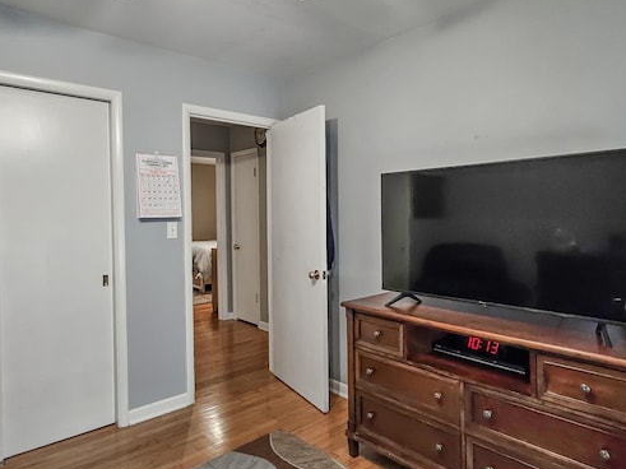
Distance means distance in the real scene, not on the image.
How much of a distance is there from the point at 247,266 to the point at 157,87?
2657 millimetres

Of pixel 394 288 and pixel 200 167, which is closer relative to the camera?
pixel 394 288

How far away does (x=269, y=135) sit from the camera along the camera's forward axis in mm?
3213

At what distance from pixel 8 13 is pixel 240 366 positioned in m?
2.94

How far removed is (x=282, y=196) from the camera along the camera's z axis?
302 cm

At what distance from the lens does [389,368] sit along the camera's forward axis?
2050 millimetres

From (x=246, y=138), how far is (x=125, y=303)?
2.73 metres

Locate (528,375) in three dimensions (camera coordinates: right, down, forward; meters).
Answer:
(0.86, 0.56, 1.68)

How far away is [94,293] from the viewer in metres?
2.45

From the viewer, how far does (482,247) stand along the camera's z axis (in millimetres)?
1897

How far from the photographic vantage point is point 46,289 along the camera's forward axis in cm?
227

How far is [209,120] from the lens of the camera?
9.68 ft

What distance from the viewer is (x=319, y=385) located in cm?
273

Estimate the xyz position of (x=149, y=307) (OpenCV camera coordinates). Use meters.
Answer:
(-1.08, 0.48, 2.63)

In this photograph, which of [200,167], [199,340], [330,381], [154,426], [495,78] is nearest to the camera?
[495,78]

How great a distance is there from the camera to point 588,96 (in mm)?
1841

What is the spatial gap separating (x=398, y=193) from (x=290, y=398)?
5.59ft

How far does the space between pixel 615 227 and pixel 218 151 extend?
13.7ft

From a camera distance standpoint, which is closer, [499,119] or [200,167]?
[499,119]

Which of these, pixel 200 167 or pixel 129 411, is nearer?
pixel 129 411

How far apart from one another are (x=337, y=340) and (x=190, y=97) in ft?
6.74

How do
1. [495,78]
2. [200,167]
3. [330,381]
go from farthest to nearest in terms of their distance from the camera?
[200,167] → [330,381] → [495,78]

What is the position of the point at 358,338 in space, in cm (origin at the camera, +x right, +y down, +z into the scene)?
(24, 56, 220)
